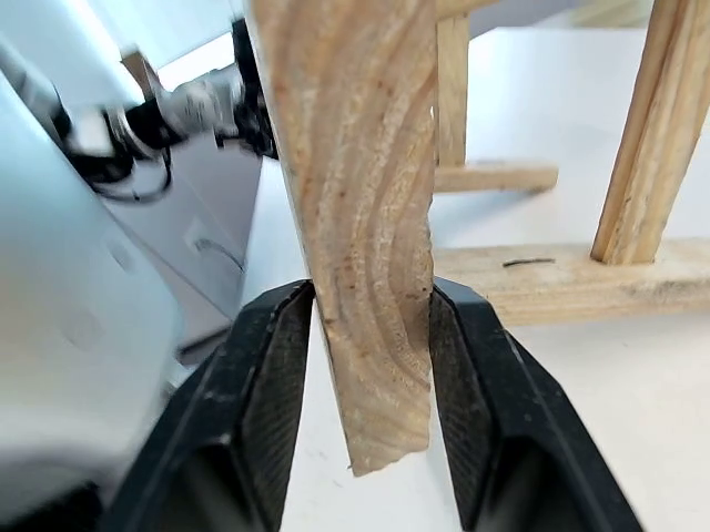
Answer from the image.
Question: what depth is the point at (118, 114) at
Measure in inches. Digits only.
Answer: 14.2

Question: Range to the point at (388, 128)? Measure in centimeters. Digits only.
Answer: 7.5

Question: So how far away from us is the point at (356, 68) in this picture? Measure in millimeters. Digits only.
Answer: 70

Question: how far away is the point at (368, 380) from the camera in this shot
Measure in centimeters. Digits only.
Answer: 10.2

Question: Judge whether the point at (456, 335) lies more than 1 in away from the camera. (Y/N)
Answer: Y

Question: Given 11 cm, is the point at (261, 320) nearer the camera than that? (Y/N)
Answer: Y

